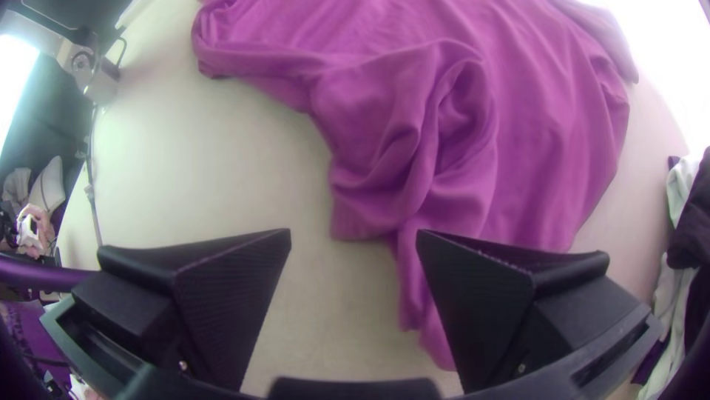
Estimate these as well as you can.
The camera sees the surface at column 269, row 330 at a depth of 151 mm.
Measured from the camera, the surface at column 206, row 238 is 177 mm away.
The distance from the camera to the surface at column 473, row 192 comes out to 127 mm.
